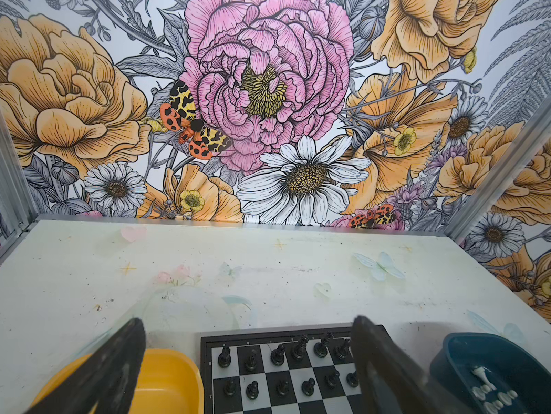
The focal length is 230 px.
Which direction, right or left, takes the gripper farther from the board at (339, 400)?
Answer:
left
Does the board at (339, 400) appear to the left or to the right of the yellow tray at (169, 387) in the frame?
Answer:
right
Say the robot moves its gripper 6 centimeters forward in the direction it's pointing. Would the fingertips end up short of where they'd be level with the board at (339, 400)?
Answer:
yes
